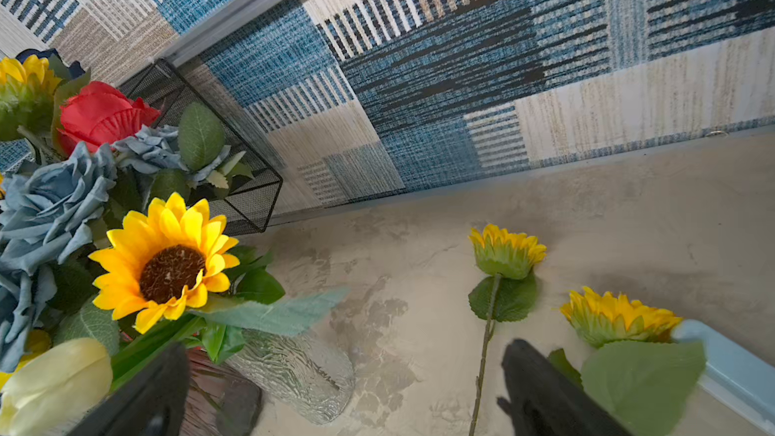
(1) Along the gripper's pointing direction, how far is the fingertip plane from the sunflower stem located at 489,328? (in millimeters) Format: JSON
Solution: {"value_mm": 207}
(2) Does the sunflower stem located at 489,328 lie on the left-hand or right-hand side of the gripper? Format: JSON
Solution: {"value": "right"}
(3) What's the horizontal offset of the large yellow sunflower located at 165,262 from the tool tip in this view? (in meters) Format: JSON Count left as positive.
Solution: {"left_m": 0.111}
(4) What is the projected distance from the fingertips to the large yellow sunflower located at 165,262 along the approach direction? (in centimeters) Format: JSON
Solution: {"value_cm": 9.5}
